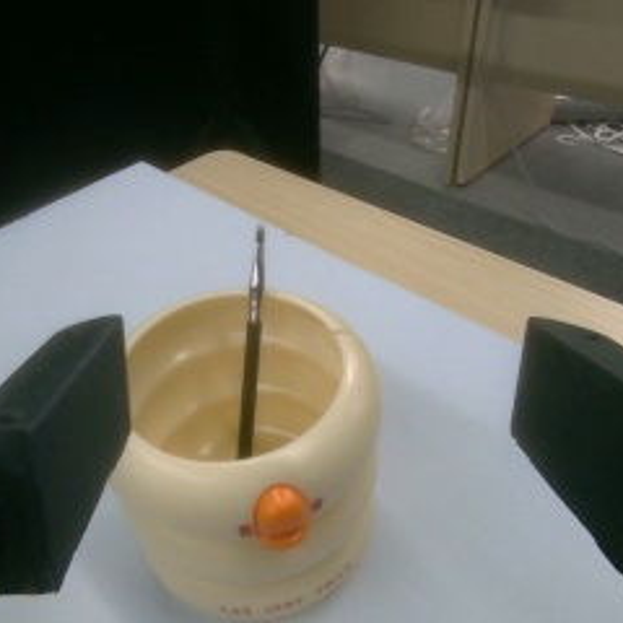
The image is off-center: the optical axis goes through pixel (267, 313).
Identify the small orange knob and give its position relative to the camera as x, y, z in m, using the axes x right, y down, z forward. 0.005, 0.058, 0.163
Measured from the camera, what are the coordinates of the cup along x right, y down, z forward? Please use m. -0.004, 0.063, 0.167
